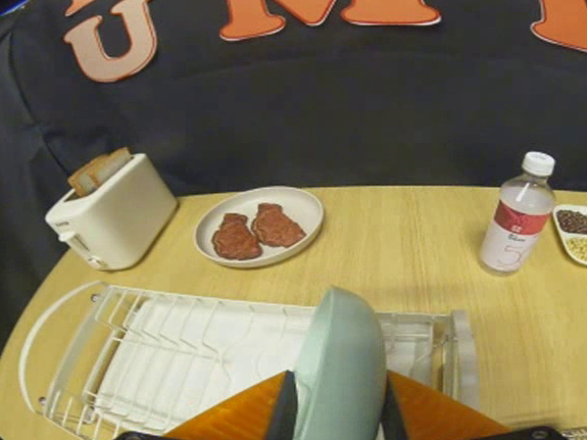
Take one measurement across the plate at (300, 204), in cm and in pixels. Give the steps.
Physical size ≈ 19.5 cm
Edge pixels: (195, 243), (323, 211)
Size in pixels = √((323 - 195)² + (243 - 211)²) = 132 px
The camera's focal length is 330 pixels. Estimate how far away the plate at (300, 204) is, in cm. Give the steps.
Depth = focal length × physical size / size in pixels = 330 × 19.5 / 132 = 48.8 cm
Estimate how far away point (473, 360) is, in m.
0.213
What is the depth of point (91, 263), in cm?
44.5
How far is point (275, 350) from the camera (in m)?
0.340
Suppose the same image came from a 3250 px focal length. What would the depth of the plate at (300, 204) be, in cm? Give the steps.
Depth = focal length × physical size / size in pixels = 3250 × 19.5 / 132 = 480.1 cm
